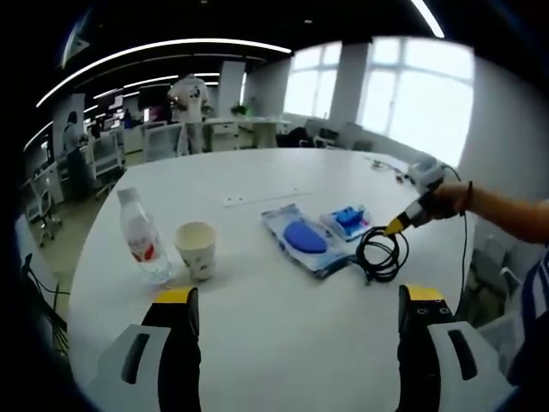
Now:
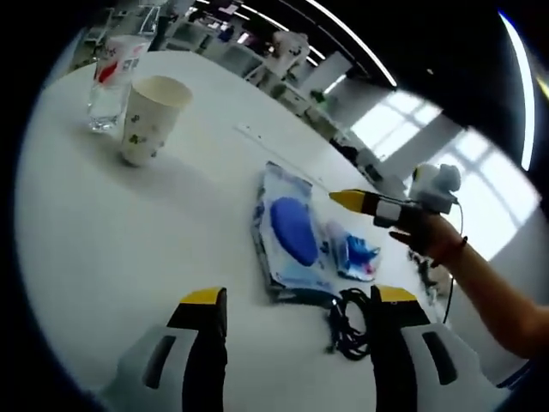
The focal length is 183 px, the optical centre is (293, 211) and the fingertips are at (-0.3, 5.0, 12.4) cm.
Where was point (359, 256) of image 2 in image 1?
[352, 220]
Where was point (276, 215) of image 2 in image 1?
[291, 240]
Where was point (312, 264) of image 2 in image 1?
[327, 249]
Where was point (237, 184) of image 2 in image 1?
[259, 241]
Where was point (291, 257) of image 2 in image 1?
[314, 254]
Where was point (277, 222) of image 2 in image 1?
[295, 244]
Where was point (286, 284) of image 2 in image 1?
[321, 268]
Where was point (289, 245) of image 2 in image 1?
[309, 250]
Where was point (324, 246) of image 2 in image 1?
[327, 233]
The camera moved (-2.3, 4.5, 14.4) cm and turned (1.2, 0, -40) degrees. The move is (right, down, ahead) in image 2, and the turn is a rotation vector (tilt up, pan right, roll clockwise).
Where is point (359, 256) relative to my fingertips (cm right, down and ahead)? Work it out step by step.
Match in image 1: (352, 220)
Lens distortion: too large to triangulate
Estimated depth ≈ 31.8 cm
Right of the camera ≈ 12.3 cm
Down from the camera ≈ 8.3 cm
From the fingertips = (right, down, depth) - fingertips = (12.3, 8.3, 31.8) - (-0.3, 5.0, 12.4) = (12.6, 3.3, 19.4) cm
Between the fingers? no
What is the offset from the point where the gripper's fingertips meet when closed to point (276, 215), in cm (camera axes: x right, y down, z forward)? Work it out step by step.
Match in image 1: (291, 240)
Lens distortion: small
Corrected for the turn = (291, 240) rotated by (-1.2, 0, 40) degrees = (271, 236)
Parallax in y = 236 - 215 = 21 px
Pixels from centre = 236 - 211 = 25 px
Depth = (focal length · move down - pixels from centre · move ahead) / parallax = (183 · 4.5 - 25 · 14.4) / 21 = (823.5 - 360) / 21 = 463.5 / 21 = 22.1 cm
Right of the camera = (x - centre x) · depth / focal length = (276 - 293) · 22.1 / 183 = -2.1 cm
Down from the camera = (y - centre y) · depth / focal length = (215 - 211) · 22.1 / 183 = 0.5 cm
From the fingertips = (right, down, depth) - fingertips = (-2.1, 0.5, 22.1) - (-0.3, 5.0, 12.4) = (-1.8, -4.5, 9.7) cm
Between the fingers? no
